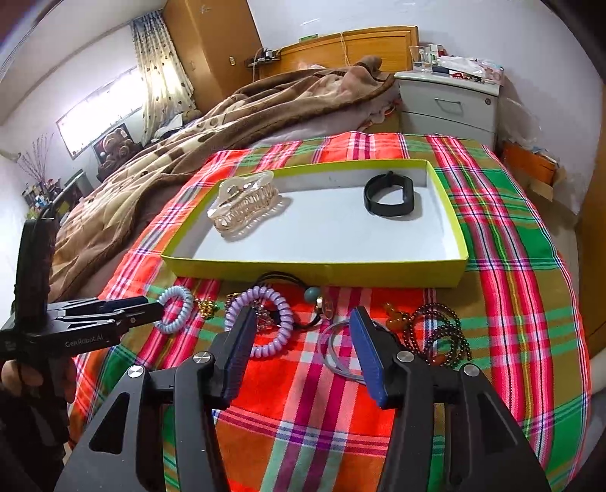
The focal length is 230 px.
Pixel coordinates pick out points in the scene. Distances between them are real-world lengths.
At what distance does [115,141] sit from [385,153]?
8.044 ft

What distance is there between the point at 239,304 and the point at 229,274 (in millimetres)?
41

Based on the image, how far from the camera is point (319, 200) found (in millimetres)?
265

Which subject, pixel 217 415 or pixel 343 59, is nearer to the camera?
pixel 217 415

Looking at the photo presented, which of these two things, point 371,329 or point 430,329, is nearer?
point 371,329

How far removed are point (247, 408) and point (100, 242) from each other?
0.711 metres

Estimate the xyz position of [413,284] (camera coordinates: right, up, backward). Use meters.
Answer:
(0.083, -0.023, -0.159)

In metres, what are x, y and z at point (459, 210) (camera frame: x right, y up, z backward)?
(0.169, 0.046, -0.205)

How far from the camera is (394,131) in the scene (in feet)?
2.620

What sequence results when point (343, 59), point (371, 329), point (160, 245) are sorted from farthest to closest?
point (343, 59)
point (160, 245)
point (371, 329)

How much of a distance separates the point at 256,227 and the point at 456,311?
8.48 inches

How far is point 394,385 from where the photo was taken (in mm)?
64

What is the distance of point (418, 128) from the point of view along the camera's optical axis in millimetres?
739

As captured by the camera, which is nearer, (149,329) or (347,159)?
(149,329)

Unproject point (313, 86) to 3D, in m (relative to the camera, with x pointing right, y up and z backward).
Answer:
(0.057, 0.808, -0.916)

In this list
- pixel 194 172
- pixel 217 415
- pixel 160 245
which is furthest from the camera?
pixel 194 172

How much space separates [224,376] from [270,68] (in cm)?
220.1

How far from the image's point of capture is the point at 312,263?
16.2 cm

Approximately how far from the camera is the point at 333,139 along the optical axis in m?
0.381

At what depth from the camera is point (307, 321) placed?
6.69 inches

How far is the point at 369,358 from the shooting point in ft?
0.263

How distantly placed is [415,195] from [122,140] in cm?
252.9

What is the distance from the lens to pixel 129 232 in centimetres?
45.4
